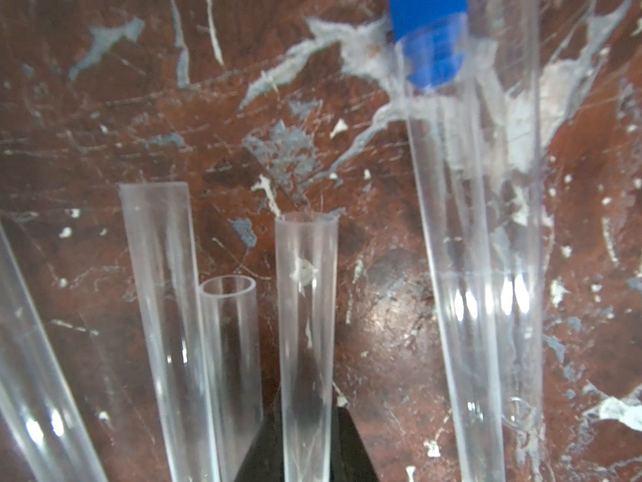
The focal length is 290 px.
lateral offset of the test tube at [225, 293] from the gripper fingers?

Left 24 mm

In camera terms, does the TCP go up or down to point at the test tube at [225, 293]?

Up

What's the approach-axis offset to the test tube at [225, 293] from the fingertips?

11 mm

